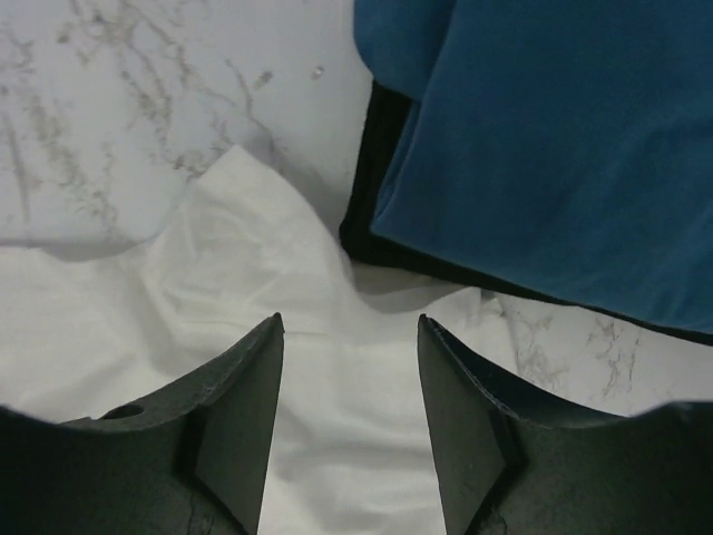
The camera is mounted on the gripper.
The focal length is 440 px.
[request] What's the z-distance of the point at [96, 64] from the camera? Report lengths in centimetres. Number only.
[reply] 20.4
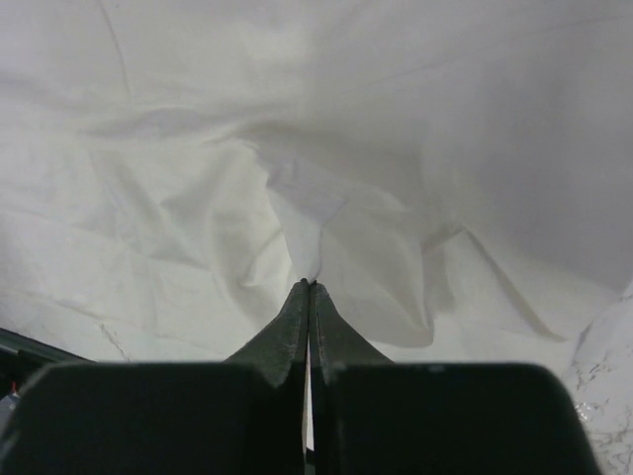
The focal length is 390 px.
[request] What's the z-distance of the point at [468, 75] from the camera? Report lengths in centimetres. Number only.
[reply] 16.1
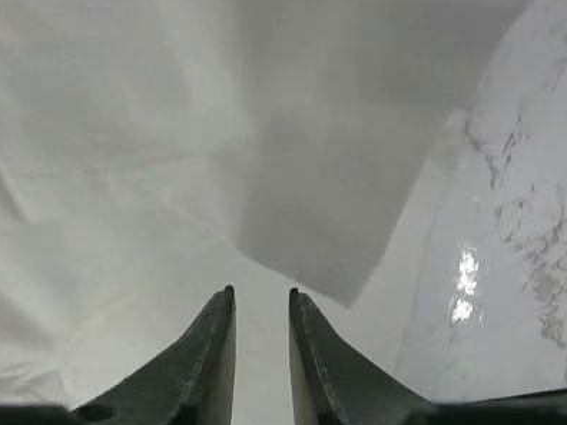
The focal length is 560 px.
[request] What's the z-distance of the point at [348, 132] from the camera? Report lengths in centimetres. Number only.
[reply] 17.9
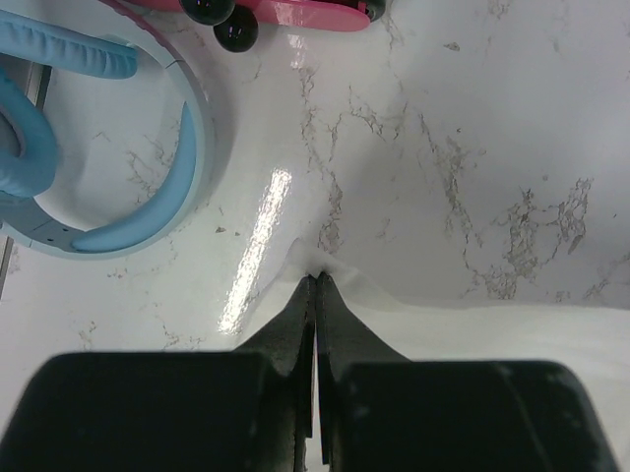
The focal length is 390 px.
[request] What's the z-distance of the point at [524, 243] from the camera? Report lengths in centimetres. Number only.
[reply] 31.9
